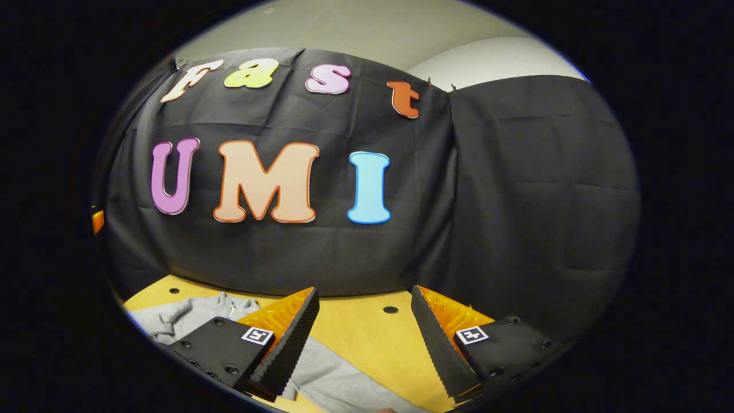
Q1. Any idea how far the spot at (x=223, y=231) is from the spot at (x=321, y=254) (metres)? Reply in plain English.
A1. Best guess: 0.383 m.

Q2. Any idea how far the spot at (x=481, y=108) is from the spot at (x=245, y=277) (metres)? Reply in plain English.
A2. Best guess: 1.566 m.

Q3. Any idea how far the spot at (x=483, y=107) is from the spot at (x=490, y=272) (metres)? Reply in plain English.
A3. Best guess: 1.062 m.

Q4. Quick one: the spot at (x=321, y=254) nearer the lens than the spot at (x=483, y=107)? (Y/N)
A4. Y

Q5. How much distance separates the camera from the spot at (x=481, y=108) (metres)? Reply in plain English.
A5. 0.809 m from the camera.

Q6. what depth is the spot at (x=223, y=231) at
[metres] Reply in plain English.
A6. Around 0.511 m.

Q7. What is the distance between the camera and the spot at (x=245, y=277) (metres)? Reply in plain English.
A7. 0.539 m.

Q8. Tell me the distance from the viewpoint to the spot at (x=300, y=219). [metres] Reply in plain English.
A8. About 0.622 m from the camera.

